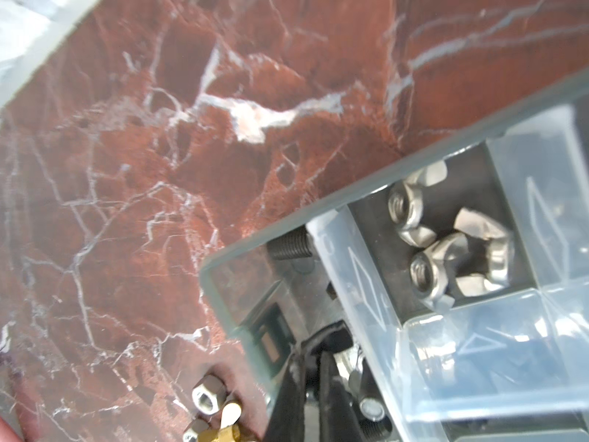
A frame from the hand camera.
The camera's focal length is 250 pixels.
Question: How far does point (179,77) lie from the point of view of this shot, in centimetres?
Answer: 15.3cm

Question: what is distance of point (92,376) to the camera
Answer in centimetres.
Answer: 28.3cm

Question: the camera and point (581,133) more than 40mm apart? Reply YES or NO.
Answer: YES

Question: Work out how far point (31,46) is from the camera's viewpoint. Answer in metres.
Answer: 0.199m

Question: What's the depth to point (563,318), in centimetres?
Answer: 10.1cm

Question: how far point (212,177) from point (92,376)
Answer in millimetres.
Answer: 277mm

